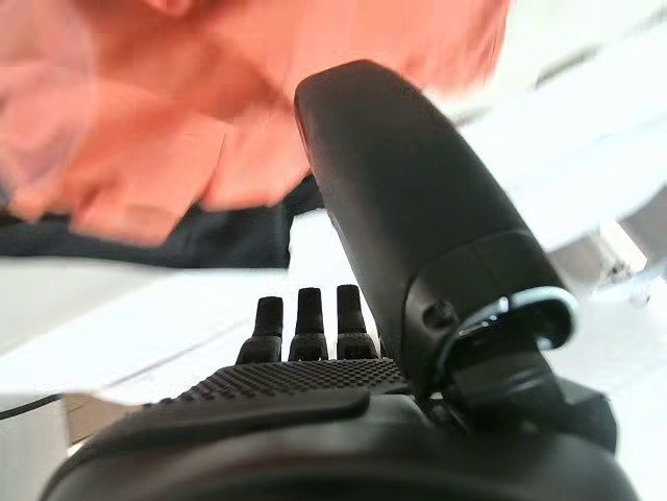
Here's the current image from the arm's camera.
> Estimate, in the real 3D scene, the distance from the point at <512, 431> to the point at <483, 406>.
Roughly 5 mm.
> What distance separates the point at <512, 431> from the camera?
Roughly 47 mm.
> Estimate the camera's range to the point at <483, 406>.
Roughly 48 mm.
